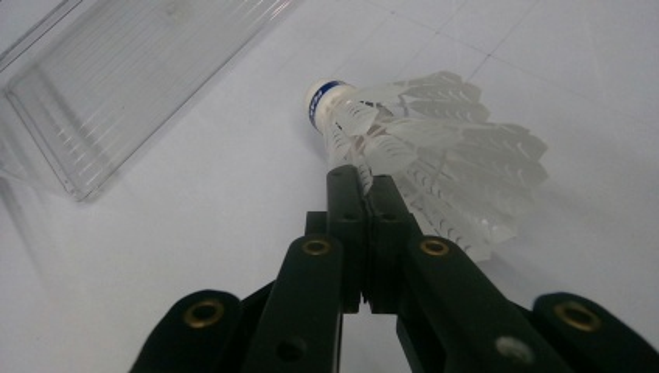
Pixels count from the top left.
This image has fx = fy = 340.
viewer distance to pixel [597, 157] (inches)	5
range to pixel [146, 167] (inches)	8
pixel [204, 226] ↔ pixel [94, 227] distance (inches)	3
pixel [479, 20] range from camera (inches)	7
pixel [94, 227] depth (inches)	7
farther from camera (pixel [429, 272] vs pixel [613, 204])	pixel [613, 204]
